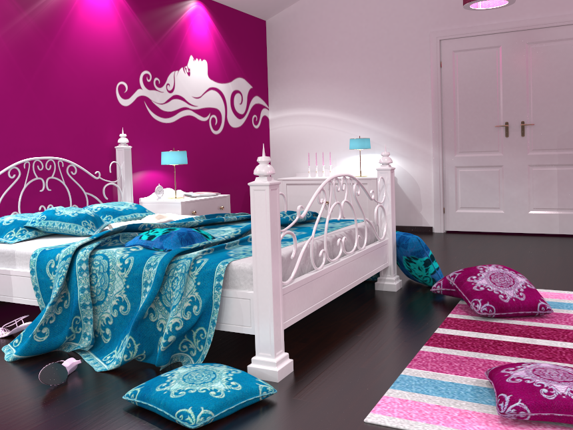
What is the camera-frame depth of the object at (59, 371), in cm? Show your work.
Opposite edges: (38, 375), (81, 362)
Actual span across the line of sight: about 18.1 cm
Span in pixels = sqrt((81 - 38)^2 + (375 - 362)^2) = 45 px
Focal length: about 590 px
Depth = focal length * actual span / span in pixels = 590 * 18.1 / 45 = 237.3 cm
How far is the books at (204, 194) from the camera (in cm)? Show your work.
Opposite edges: (183, 194), (220, 193)
Actual span across the line of sight: about 33.3 cm
Span in pixels = sqrt((220 - 183)^2 + (194 - 193)^2) = 37 px
Depth = focal length * actual span / span in pixels = 590 * 33.3 / 37 = 531.0 cm
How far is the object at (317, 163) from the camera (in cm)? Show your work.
Opposite edges: (323, 152), (323, 177)
Actual span across the line of sight: about 28.0 cm
Span in pixels = 177 - 152 = 25 px
Depth = focal length * actual span / span in pixels = 590 * 28.0 / 25 = 660.8 cm
